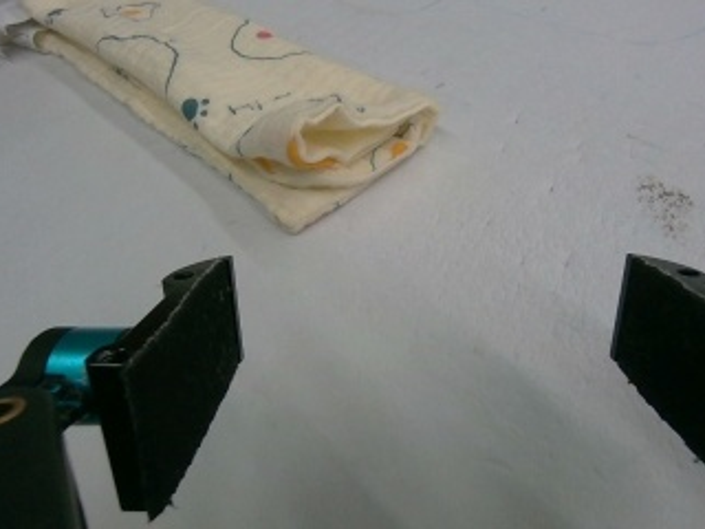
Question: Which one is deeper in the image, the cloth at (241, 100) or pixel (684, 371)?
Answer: The cloth at (241, 100).

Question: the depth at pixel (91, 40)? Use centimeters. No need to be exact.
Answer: 26 centimeters.

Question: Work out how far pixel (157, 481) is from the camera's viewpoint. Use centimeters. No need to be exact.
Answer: 7 centimeters.

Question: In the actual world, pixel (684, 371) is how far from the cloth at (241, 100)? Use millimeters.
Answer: 179 millimeters.

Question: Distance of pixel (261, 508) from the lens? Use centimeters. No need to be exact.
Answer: 12 centimeters.

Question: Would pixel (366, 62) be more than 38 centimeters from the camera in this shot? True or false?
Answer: False.

